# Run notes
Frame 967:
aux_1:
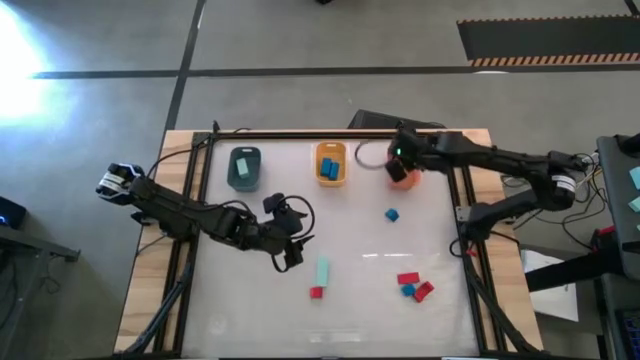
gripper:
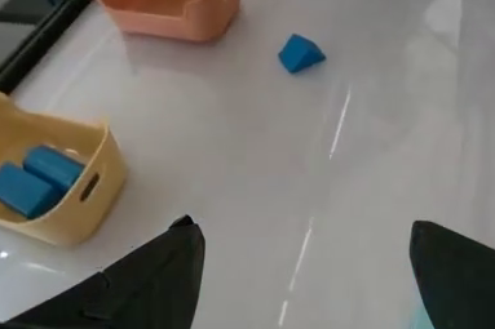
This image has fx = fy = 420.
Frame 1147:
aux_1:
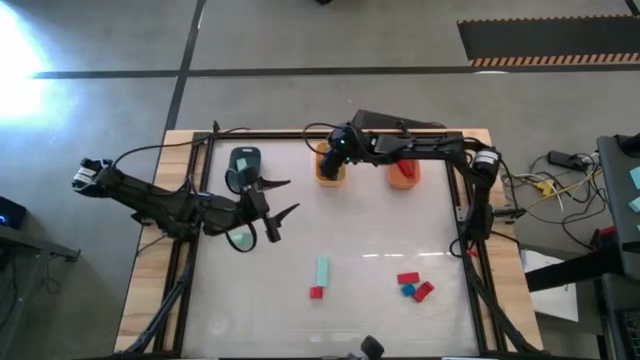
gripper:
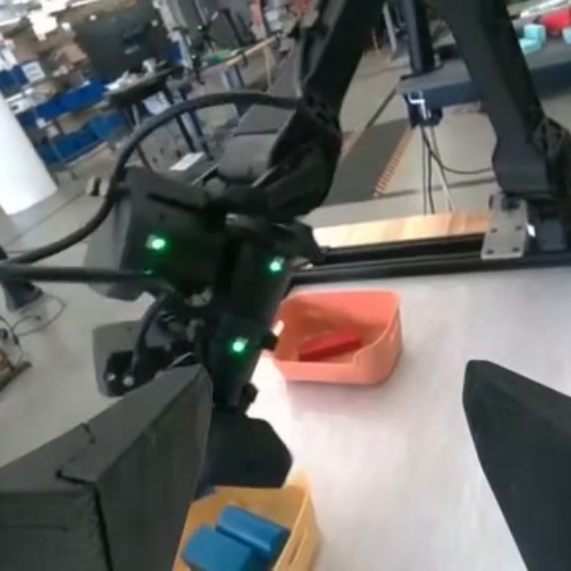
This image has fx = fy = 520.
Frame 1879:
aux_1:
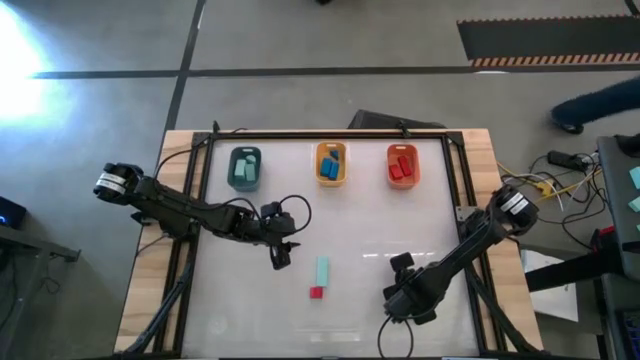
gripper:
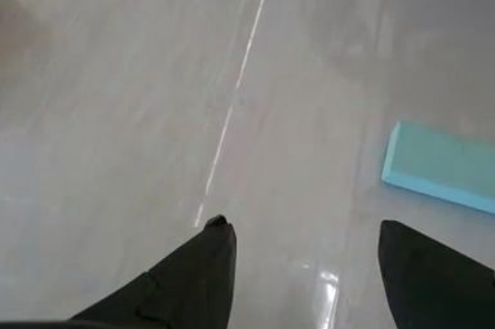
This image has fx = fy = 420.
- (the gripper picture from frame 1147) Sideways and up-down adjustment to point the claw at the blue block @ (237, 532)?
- left: 56 millimeters, down: 270 millimeters
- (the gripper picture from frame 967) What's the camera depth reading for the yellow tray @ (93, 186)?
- about 317 millimeters
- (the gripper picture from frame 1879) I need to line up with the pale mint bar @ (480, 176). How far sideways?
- right: 89 millimeters
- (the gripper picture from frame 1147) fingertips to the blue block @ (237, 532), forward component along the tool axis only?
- about 226 millimeters
